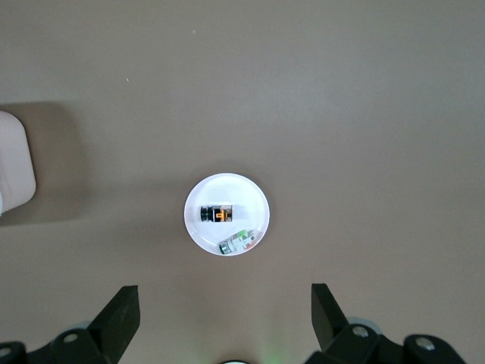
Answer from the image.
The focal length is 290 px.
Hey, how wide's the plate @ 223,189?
About 18.3 centimeters, judging by the image.
